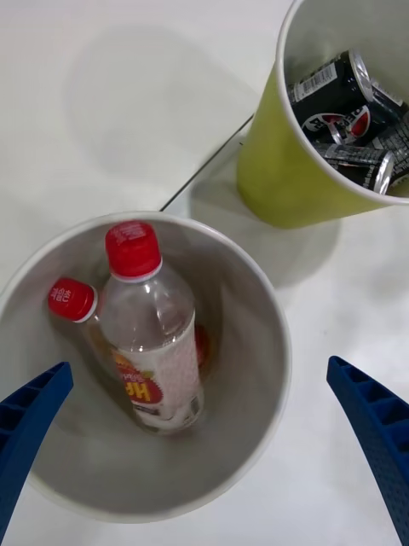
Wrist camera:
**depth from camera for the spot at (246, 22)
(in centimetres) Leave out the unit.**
49.9

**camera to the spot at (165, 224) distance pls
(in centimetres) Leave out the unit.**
24.1

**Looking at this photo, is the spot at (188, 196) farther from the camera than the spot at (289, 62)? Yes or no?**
yes

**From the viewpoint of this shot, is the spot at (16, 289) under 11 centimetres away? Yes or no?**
no

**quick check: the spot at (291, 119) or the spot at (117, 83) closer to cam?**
spot at (291, 119)

